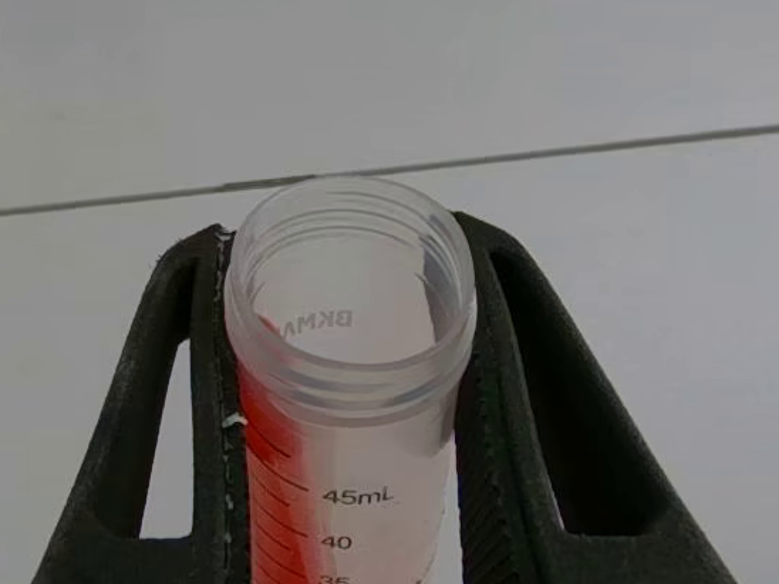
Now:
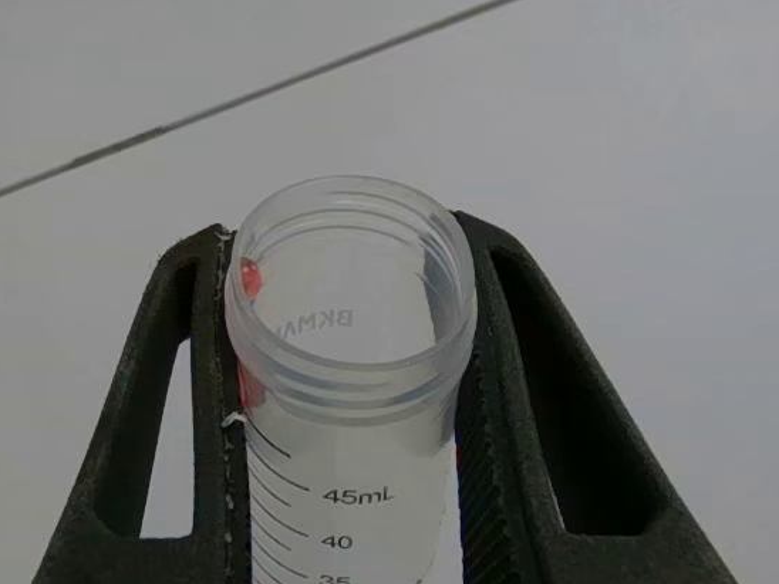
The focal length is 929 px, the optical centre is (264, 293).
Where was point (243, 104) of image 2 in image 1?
[402, 180]
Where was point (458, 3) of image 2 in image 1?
[632, 140]
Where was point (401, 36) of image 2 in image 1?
[570, 156]
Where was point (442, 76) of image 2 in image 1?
[602, 203]
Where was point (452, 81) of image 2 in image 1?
[611, 210]
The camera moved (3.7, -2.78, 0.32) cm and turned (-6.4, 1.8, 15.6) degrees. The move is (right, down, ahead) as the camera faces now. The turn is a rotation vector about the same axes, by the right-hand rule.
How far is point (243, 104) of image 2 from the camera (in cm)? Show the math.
Same point in image 1: (402, 180)
Lens distortion: small
Corrected for the turn = (402, 180) rotated by (6.4, -1.8, -15.6) degrees = (325, 45)
Shift in x = 325 − 243 = 82 px
Pixels from centre = 325 − 264 = 61 px
Depth = (focal length × move right − pixels from centre × move ahead) / shift = (929 × 3.7 − 61 × 0.32) / 82 = (3437.3 − 19.52) / 82 = 3417.78 / 82 = 41.7 cm
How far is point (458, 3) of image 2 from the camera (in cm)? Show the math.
Same point in image 1: (632, 140)
Lens distortion: small
Corrected for the turn = (632, 140) rotated by (6.4, -1.8, -15.6) degrees = (540, -58)
Shift in x = 540 − 458 = 82 px
Pixels from centre = 540 − 264 = 276 px
Depth = (focal length × move right − pixels from centre × move ahead) / shift = (929 × 3.7 − 276 × 0.32) / 82 = (3437.3 − 88.32) / 82 = 3348.98 / 82 = 40.8 cm
